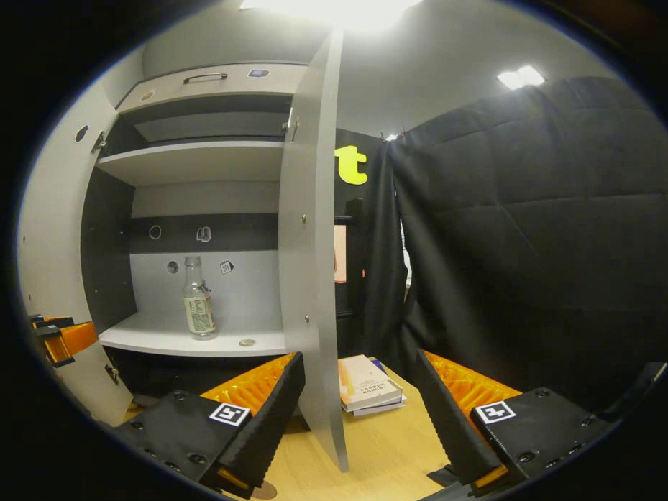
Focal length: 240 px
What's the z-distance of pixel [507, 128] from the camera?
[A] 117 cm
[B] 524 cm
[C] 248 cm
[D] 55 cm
[D] 55 cm
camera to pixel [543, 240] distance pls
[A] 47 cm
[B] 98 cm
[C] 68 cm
[A] 47 cm
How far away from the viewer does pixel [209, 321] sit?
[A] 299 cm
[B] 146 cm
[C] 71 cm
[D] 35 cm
[D] 35 cm
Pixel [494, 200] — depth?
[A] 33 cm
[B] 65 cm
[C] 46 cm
[B] 65 cm
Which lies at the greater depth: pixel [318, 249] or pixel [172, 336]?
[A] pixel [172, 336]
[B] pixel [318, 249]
[A] pixel [172, 336]
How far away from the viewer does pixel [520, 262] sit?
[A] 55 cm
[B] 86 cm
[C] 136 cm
[A] 55 cm
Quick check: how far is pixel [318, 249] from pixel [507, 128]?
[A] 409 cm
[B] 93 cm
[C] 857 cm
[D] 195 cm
[B] 93 cm
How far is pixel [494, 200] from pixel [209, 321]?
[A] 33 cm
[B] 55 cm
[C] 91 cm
[C] 91 cm
